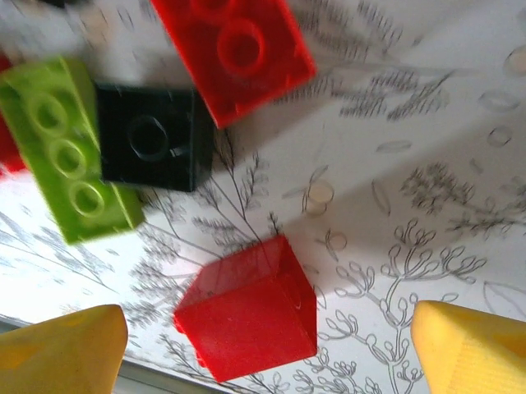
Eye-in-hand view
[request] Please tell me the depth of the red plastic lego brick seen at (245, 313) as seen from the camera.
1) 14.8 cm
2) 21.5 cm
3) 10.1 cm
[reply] 3)
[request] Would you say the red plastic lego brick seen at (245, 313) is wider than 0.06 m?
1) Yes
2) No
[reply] 2)
